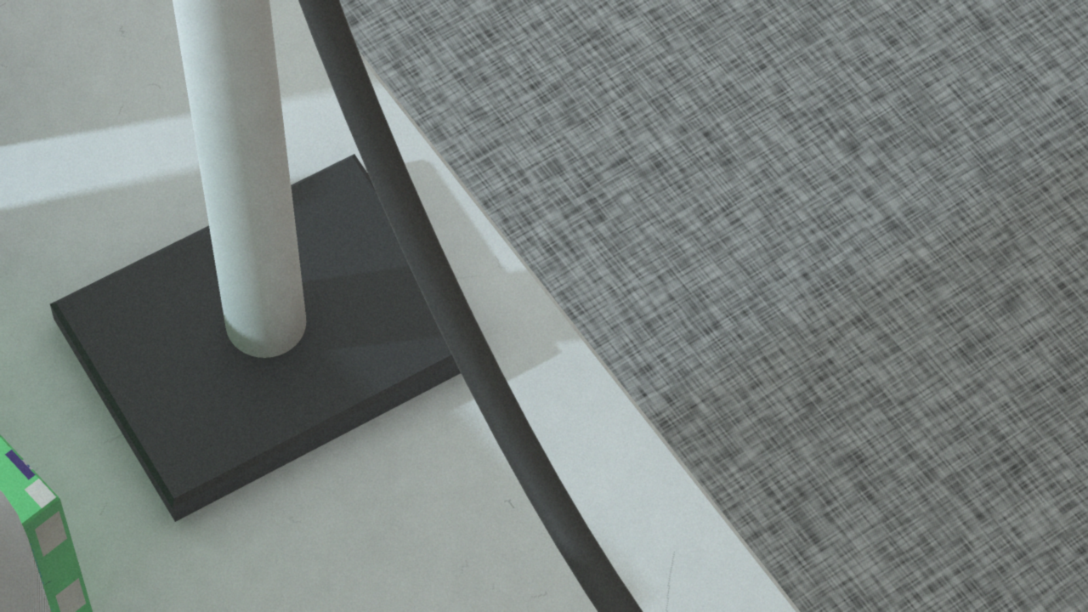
[request] Seen from the camera, which is farther off, the spot at pixel <1014, 552> or the spot at pixel <153, 314>?
[reply] the spot at pixel <1014, 552>
[request] Can you tell how far the spot at pixel <382, 237> is from the camera?
[reply] 1.101 m
[request] What's the camera's distance to the spot at pixel <687, 609>?
[reply] 1.046 m
[request] How far off is the spot at pixel <710, 353> from whoever took this picture?
[reply] 1.968 m
